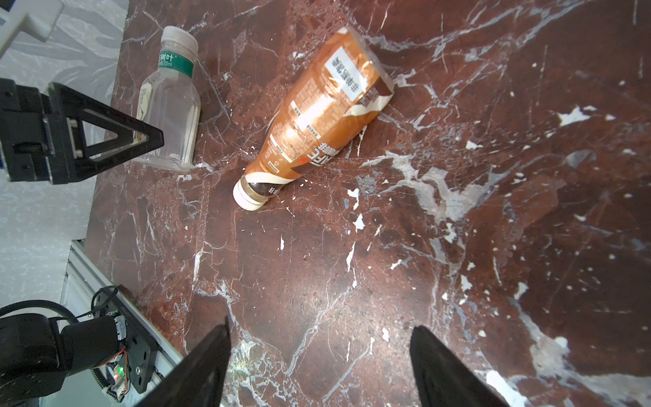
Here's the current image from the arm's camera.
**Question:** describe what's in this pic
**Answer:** Two plastic bottles, one clear and one with an orange-brown wrapper, lie on a reddish-brown marbled surface, with black gripper parts showing at the left and bottom edges.

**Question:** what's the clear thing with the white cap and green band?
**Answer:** a plastic bottle

**Question:** Measure longest side of the orange-brown bottle at (323, 116). (in millimetres)
**Answer:** approx. 164mm

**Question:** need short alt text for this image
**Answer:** Two bottles on a brown marbled tabletop near robot grippers

**Question:** Looking at the picture, what's the actual width of the orange-brown bottle at (323, 116) in millimetres?
**Answer:** approx. 54mm

